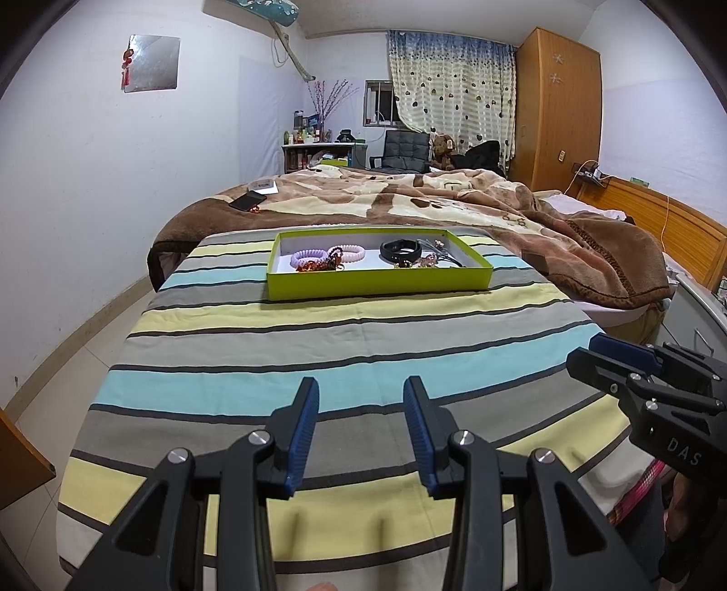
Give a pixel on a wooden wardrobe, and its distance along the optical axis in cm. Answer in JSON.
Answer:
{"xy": [556, 114], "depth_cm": 125.0}

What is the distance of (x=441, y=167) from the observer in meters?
2.295

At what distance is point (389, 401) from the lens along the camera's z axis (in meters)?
0.197

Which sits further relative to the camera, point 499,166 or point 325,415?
point 499,166

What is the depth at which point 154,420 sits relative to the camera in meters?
0.159

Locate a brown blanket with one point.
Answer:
(454, 200)

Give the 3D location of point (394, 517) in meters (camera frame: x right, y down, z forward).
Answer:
(0.019, 0.113, 0.123)

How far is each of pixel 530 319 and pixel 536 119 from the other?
2.152 metres

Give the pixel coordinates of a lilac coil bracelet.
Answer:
(304, 256)

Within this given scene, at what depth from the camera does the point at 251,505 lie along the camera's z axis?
1.99 inches

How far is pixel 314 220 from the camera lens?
0.724 m

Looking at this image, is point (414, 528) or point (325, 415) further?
point (325, 415)

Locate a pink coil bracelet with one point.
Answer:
[350, 253]

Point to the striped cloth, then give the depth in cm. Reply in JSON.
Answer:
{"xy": [318, 346], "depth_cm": 24.6}

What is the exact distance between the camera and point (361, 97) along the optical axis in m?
2.263

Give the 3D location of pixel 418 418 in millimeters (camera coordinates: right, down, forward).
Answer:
(20, 37, 91)

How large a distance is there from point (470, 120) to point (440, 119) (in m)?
0.296

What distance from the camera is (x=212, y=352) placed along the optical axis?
22.9 centimetres

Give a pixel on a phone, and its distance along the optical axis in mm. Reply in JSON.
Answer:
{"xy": [248, 201], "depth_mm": 887}

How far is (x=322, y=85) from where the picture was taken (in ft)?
7.316

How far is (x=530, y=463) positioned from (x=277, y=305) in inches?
10.89

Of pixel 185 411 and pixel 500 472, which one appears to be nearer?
pixel 500 472

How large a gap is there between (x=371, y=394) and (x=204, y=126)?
79.01 inches
